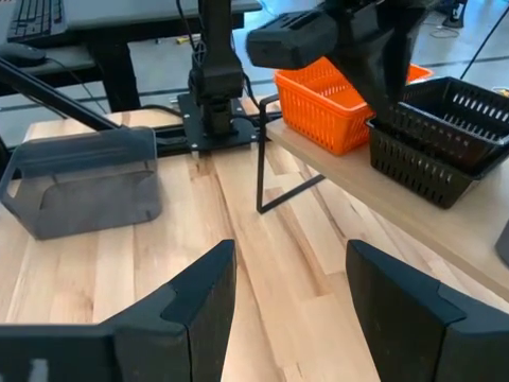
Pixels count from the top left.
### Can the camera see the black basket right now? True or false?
True

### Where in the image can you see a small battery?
Not in the image

